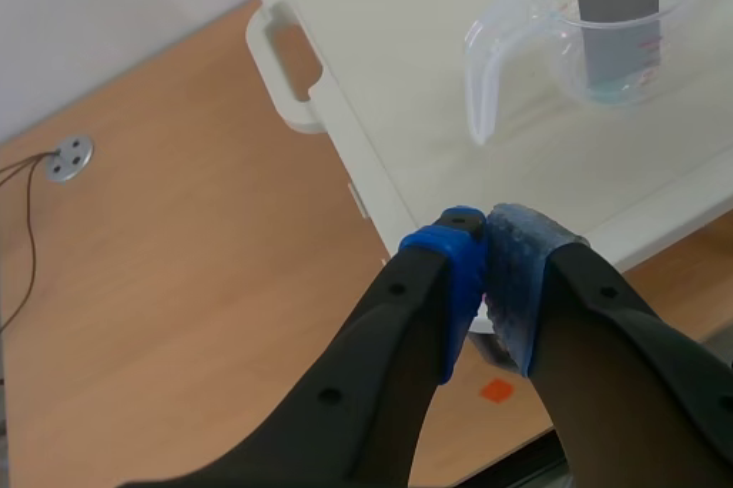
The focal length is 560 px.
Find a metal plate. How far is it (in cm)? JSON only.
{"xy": [74, 151], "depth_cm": 75.0}
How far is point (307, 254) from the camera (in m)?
0.59
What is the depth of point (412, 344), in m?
0.09
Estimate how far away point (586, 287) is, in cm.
9.1
